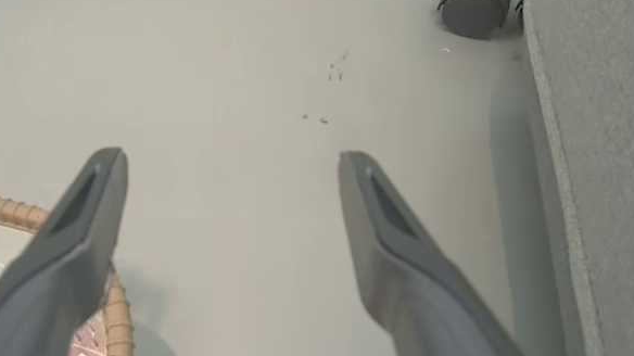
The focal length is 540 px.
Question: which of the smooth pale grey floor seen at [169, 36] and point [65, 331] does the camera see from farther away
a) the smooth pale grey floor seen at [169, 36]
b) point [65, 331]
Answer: a)

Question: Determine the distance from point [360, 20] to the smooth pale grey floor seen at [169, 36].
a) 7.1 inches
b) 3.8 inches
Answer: a)

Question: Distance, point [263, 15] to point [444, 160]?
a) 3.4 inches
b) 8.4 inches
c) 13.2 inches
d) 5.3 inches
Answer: b)

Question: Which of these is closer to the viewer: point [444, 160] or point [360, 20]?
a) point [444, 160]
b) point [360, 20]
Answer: a)

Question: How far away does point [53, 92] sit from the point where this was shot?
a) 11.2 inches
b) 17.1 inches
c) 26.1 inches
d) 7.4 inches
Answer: b)

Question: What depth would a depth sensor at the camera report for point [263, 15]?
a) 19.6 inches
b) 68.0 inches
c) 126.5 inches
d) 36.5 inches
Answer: a)

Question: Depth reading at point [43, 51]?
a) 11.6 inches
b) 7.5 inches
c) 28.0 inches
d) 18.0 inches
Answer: d)

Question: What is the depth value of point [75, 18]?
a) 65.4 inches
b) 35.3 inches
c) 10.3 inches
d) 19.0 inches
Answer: d)

